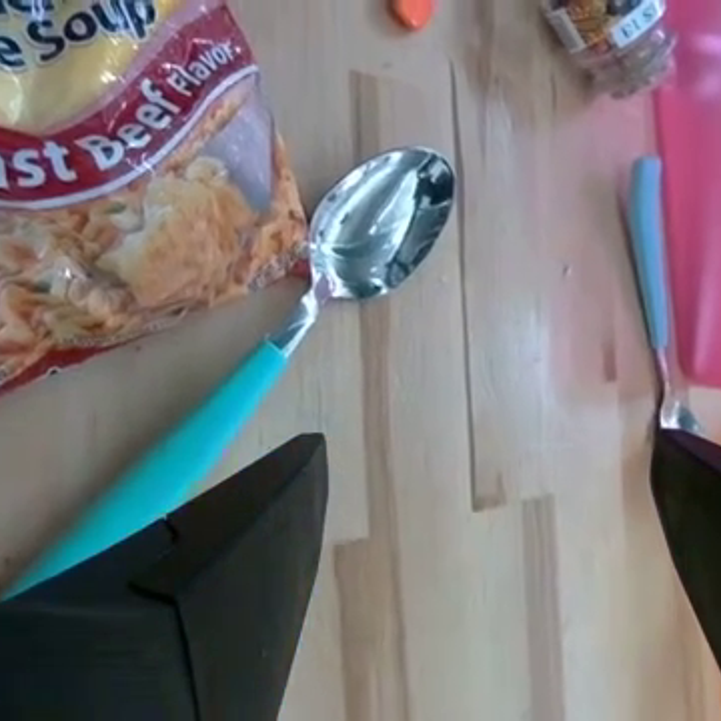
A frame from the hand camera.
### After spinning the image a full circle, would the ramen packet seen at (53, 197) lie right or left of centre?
left

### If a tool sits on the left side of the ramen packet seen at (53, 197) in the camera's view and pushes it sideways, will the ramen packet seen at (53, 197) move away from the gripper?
no

